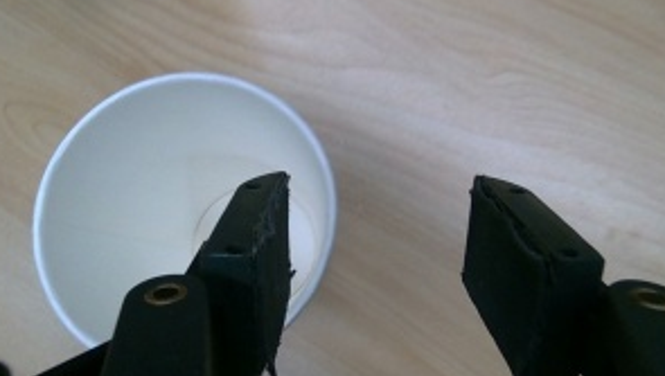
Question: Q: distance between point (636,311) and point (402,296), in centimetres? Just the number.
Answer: 17.8

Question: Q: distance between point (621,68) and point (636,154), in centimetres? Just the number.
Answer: 4.7

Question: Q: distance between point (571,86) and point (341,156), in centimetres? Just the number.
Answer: 12.7

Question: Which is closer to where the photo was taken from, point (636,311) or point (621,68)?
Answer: point (636,311)

